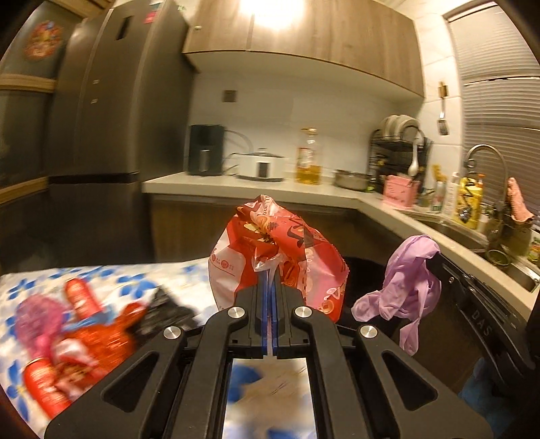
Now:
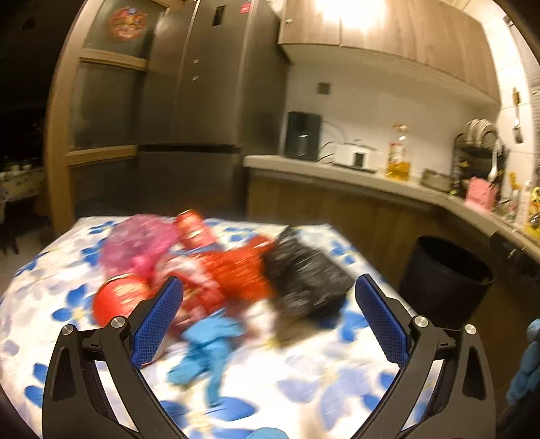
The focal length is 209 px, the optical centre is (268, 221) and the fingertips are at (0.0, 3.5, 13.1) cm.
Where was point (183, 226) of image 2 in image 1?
[70, 295]
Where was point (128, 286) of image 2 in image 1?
[39, 370]
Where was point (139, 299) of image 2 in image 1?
[49, 382]
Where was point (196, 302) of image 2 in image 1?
[87, 381]
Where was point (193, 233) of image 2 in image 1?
[78, 303]
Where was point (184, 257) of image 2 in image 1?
[71, 338]
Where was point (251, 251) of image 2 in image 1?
[119, 327]
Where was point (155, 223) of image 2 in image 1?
[45, 300]
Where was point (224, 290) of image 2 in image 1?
[105, 367]
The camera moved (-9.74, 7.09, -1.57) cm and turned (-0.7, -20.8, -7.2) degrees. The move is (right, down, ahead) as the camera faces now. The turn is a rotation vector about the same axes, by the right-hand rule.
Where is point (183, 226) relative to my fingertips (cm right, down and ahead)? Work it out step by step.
Same point in image 1: (70, 295)
Lens distortion: too large to triangulate
Estimated depth ≈ 31.5 cm
Right of the camera ≈ -13.6 cm
Down from the camera ≈ 0.8 cm
Offset = (right, down, depth) - fingertips = (-13.6, 0.8, 31.5) - (0.0, 3.5, 13.1) = (-13.6, -2.7, 18.4) cm
Would closing now pinch that exact spot? no
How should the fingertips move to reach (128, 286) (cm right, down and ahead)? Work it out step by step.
Same point in image 1: (39, 370)
Lens distortion: too large to triangulate
Estimated depth ≈ 17.9 cm
Right of the camera ≈ -15.0 cm
Down from the camera ≈ 7.0 cm
Offset = (right, down, depth) - fingertips = (-15.0, 7.0, 17.9) - (0.0, 3.5, 13.1) = (-15.0, 3.5, 4.8) cm
Would closing now pinch that exact spot? no
